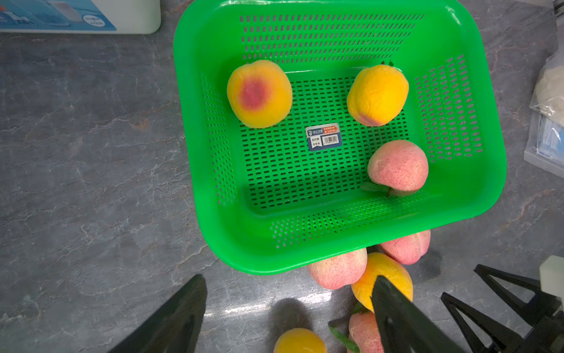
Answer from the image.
### Could you tell me how far apart the spot at pixel (164, 258) and the spot at pixel (276, 37) really are? Give it in cm. No need to be exact.
30 cm.

### So how far away from us is the spot at pixel (459, 19) in this picture? Give it in cm. No need to be exact.
26 cm.

### Tell me how far into the scene the spot at pixel (325, 211) sits, measured from the camera. Give it in cm. No need to be exact.
27 cm.

### Judging by depth only, is the spot at pixel (100, 61) nearer to the viewer than the spot at pixel (478, 251)? True or false?
True.

### What's the z-distance of the spot at pixel (140, 224) from the camera? Give it in cm. No need to be exact.
25 cm.

### What's the distance from my viewpoint to the spot at pixel (276, 37)? Give it in cm. No need to be exact.
24 cm.

### Calculate the distance from the spot at pixel (478, 251) to the spot at pixel (140, 224). Give it in cm. No need to be exact.
55 cm.

### For this image, determine the depth of the spot at pixel (164, 258). Give it in cm. No need to be exact.
25 cm.

